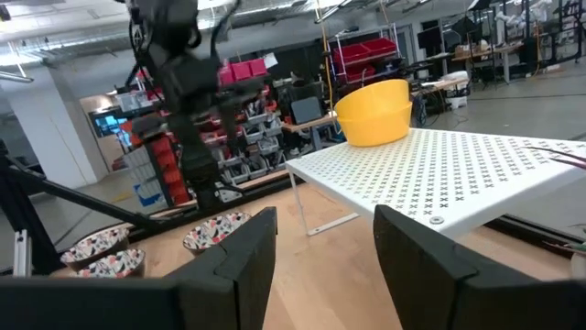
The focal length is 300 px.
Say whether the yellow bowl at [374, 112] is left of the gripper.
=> No.
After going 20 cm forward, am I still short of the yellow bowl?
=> Yes.
